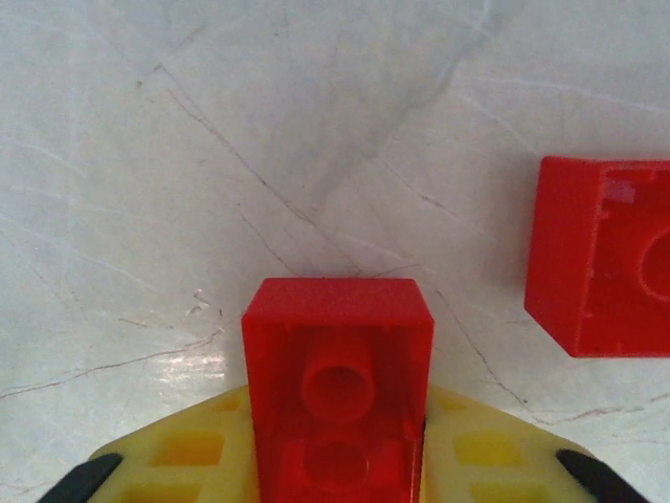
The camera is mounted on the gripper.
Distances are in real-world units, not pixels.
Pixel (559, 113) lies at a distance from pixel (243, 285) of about 7.3 cm.
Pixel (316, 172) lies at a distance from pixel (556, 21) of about 5.1 cm.
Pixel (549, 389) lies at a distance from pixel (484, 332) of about 2.2 cm.
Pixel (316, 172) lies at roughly 8.3 cm from the camera.
